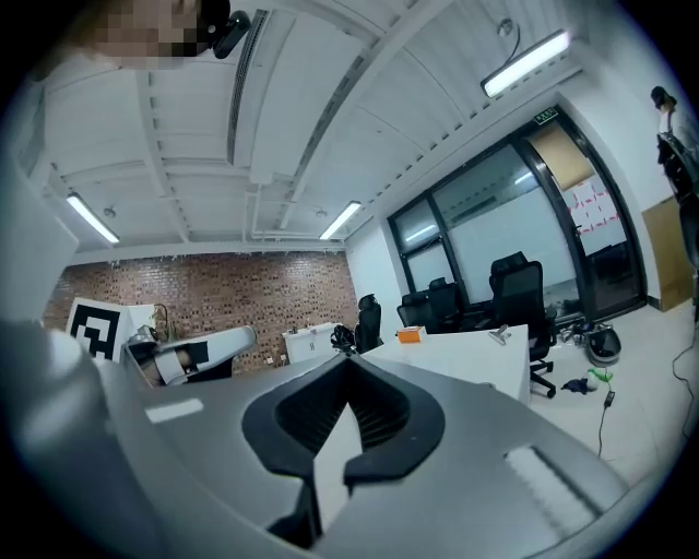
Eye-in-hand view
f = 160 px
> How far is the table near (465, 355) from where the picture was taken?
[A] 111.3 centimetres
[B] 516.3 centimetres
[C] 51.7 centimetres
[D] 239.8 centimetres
[C] 51.7 centimetres
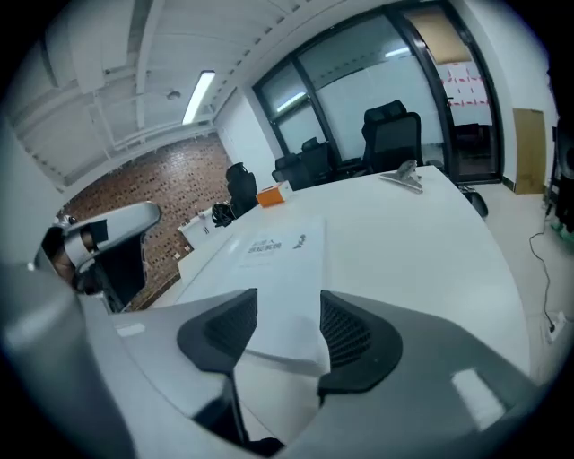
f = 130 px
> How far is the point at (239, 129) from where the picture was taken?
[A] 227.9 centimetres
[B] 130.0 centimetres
[A] 227.9 centimetres
